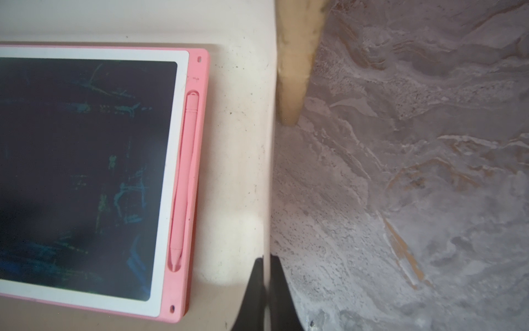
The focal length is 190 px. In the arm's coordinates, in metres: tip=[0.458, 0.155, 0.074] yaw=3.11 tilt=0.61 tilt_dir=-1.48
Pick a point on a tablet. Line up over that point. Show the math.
Tablet: pixel (102, 138)
Going straight down, the gripper lands at: (271, 239)
Gap right in the image ≈ -0.123 m
Gap up in the image ≈ 0.072 m
Image right, in the arm's axes = (cos(yaw), sin(yaw)) = (cos(3.11), sin(3.11)) = (-1.000, 0.032)
Image up, in the arm's axes = (-sin(yaw), cos(yaw)) = (-0.032, -1.000)
Move = gap right * image right + gap up * image up = -0.123 * (-1.000, 0.032) + 0.072 * (-0.032, -1.000) = (0.121, -0.076) m
Target = tip + move = (0.458, 0.155) + (0.121, -0.076) = (0.579, 0.079) m
Length of the move = sqrt(0.121^2 + (-0.076)^2) = 0.143 m
Lined up before the move (within 0.02 m)? 0.143 >= 0.02, so no
